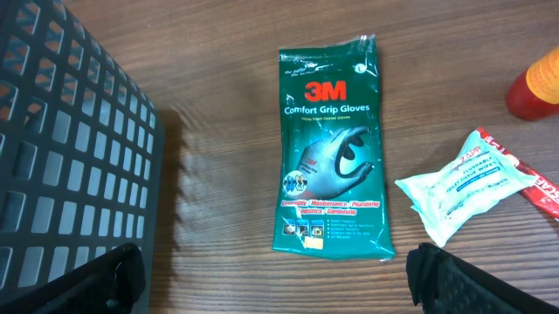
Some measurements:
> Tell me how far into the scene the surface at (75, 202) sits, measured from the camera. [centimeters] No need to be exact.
25 centimeters
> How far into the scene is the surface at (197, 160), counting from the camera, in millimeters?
412 millimeters
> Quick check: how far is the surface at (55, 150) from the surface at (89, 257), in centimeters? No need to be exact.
10 centimeters
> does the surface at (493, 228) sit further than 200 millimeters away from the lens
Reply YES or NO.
YES
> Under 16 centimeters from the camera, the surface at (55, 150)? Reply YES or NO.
NO
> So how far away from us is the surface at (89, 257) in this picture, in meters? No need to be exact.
0.26 meters
